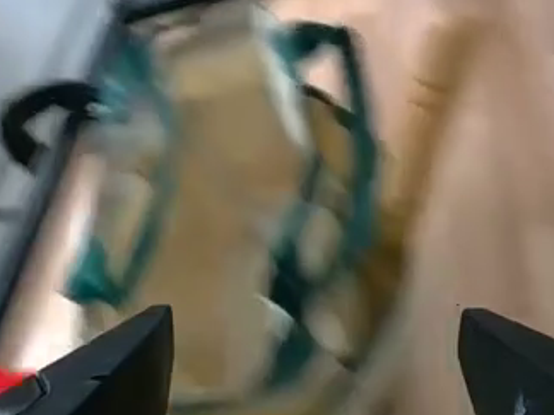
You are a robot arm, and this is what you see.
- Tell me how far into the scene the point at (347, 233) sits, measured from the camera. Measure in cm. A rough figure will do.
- ~20 cm
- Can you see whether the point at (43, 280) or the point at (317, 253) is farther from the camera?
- the point at (43, 280)
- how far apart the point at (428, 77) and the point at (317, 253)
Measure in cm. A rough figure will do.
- ~28 cm
